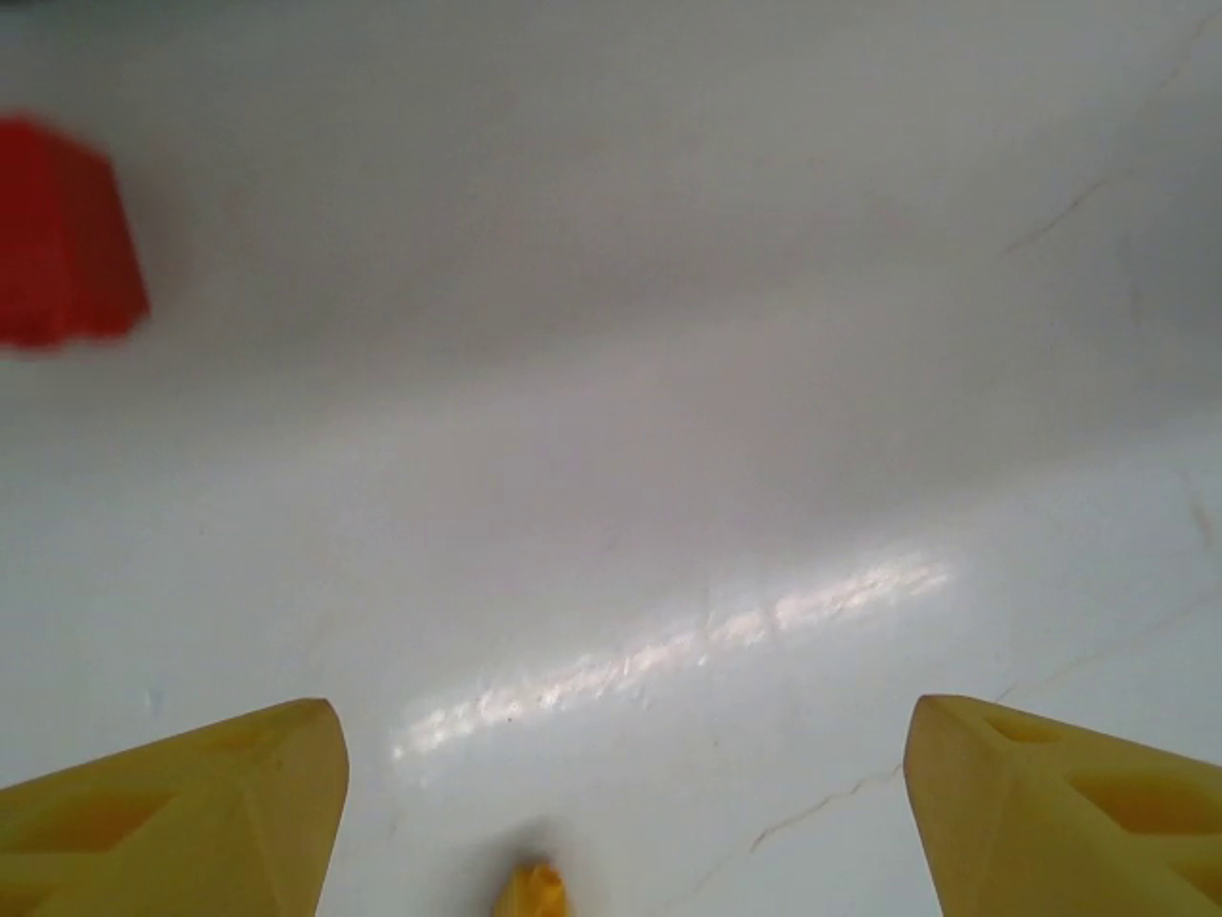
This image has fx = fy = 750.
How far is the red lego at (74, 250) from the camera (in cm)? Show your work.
True size ≈ 4.5 cm
Edge pixels: (74, 138), (74, 341)
Apparent size = 341 - 138 = 203 px
Distance from the camera = focal length × true size / apparent size = 750 × 4.5 / 203 = 16.6 cm
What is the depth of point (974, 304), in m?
0.215
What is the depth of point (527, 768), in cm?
21.5
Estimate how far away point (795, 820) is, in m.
0.229
